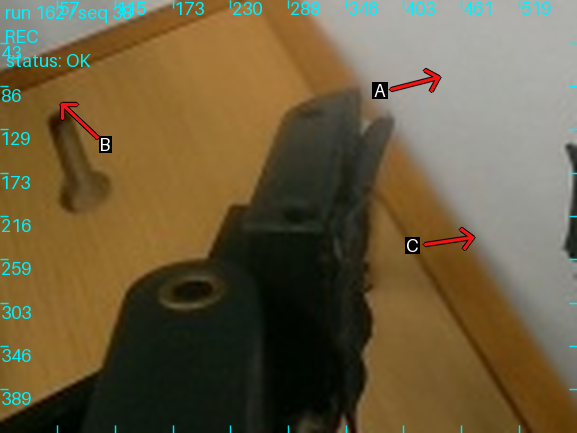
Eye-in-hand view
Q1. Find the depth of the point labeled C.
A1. ~17.0 cm.

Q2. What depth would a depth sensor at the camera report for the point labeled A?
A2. ~19.5 cm.

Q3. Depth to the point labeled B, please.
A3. ~20.4 cm.

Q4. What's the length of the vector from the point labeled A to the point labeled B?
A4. ~9.1 cm.

